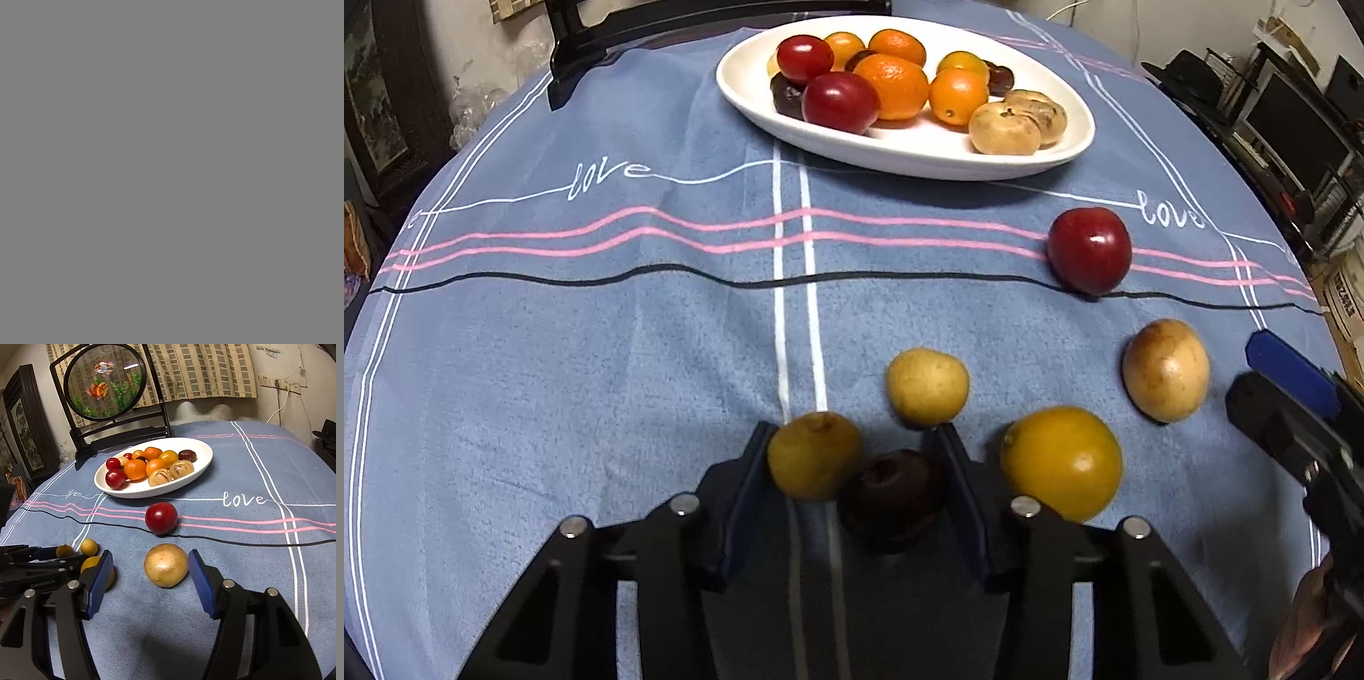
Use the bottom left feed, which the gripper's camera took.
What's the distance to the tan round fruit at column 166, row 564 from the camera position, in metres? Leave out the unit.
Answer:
0.142
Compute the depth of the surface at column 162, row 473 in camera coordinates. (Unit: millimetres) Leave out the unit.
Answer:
245
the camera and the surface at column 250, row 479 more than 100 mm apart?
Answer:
yes
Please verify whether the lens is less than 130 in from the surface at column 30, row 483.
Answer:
yes
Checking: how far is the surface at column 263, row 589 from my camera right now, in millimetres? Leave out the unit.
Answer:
124
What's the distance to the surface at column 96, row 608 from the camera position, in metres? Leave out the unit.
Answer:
0.066
